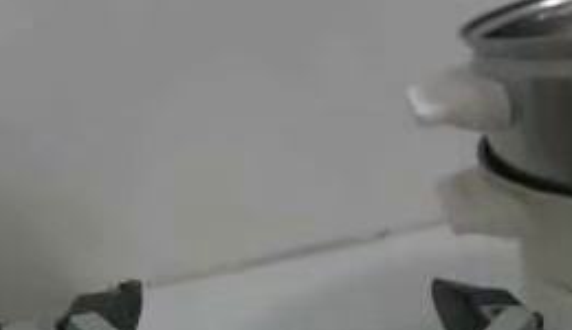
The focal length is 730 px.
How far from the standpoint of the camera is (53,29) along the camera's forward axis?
71.4 cm

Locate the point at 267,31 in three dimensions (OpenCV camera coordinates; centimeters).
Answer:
(-1.9, -13.1, 70.5)

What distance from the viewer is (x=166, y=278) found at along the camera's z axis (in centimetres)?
77.5

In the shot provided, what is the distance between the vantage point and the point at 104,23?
71.0 cm

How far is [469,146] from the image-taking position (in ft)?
2.385

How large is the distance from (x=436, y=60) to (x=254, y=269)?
278 millimetres

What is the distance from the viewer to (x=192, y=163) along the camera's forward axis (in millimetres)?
743

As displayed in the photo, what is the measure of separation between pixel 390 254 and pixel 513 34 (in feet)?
0.979

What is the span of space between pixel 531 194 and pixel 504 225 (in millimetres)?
28

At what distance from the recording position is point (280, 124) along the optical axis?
0.729 meters

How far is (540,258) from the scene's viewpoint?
36.9 centimetres

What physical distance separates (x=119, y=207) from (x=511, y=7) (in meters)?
0.454

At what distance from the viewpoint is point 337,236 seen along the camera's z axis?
75.8cm

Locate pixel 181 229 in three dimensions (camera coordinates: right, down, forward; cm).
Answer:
(-11.1, 6.7, 76.2)

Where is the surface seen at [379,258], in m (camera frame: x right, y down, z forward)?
(0.088, 0.088, 0.702)

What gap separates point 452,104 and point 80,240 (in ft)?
1.693

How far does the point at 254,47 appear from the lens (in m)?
0.710

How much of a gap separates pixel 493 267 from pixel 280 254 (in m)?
0.228
